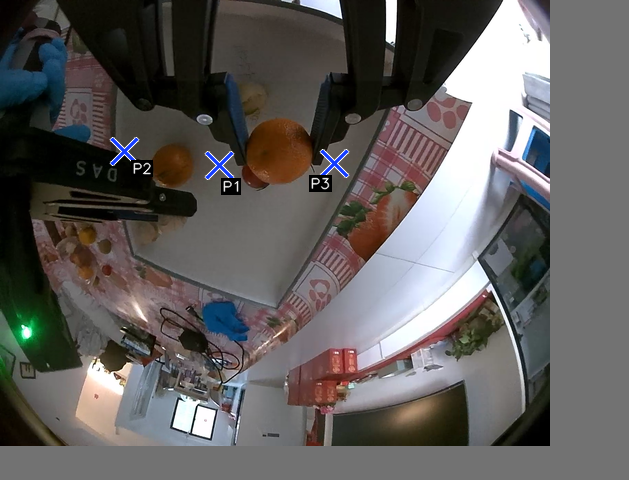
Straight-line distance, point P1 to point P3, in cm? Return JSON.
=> {"result_cm": 9.8}
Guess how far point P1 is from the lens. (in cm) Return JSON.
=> {"result_cm": 17.7}
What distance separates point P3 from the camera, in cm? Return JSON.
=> {"result_cm": 16.6}
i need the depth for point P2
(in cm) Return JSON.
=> {"result_cm": 15.9}
